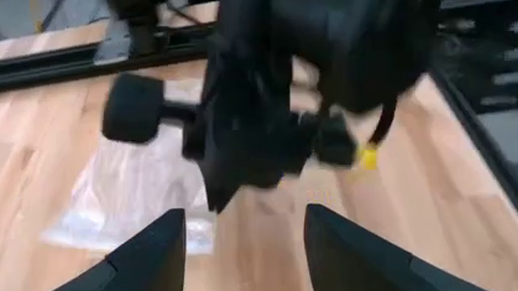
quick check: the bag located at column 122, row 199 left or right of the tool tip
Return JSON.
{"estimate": "left"}
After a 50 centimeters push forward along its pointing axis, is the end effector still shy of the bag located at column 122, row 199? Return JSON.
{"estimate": false}
